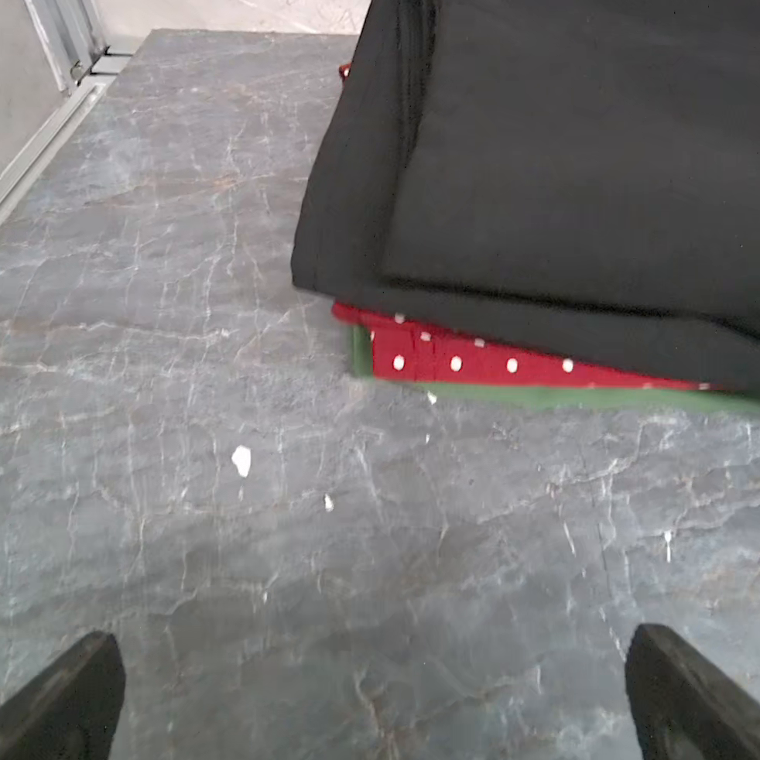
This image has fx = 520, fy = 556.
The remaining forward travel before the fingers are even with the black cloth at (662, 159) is 87 millimeters.
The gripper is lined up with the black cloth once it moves 77 millimeters to the right and 74 millimeters up.
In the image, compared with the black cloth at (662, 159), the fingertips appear lower.
